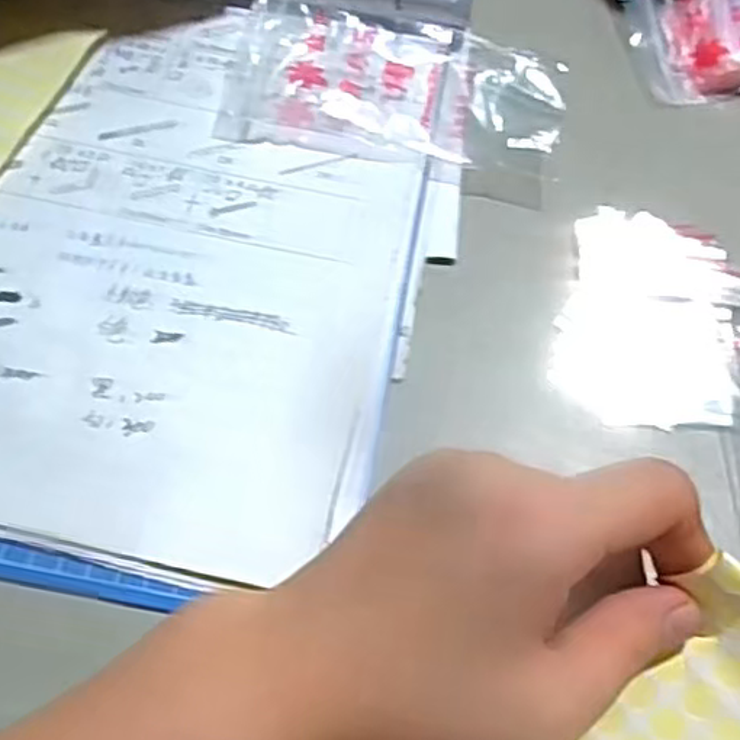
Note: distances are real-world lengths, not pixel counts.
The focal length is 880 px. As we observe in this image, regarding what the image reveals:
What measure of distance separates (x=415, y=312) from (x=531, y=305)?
1.92 inches

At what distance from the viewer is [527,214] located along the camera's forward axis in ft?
1.245

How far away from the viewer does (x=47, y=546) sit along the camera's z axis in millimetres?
300

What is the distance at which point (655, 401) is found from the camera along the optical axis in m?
0.341

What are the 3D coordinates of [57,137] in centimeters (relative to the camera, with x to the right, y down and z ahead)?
(-13.6, -10.1, 37.6)

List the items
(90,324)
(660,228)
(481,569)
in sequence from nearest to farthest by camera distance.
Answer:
(481,569) < (90,324) < (660,228)

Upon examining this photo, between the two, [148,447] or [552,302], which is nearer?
[148,447]

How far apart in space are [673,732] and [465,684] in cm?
8.8

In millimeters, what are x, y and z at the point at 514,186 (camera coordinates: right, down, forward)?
(63, -81, 383)

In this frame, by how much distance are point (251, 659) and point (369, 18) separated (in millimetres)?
292

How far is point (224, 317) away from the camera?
0.342 metres

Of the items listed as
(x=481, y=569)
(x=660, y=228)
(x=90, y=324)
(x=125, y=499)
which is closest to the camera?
(x=481, y=569)

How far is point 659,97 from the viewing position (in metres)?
0.410

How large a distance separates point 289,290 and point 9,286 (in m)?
0.110

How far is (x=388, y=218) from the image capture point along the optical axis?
364 millimetres

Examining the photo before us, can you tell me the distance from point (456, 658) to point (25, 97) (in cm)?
30.1

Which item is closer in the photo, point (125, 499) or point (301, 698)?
point (301, 698)

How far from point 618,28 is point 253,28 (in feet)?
0.594

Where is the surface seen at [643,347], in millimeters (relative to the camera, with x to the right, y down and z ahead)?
(109, -9, 351)

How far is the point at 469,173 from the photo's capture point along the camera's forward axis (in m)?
0.382

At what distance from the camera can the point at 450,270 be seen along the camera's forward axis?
0.364 metres

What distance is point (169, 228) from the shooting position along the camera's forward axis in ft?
1.176

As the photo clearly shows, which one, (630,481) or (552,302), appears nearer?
(630,481)
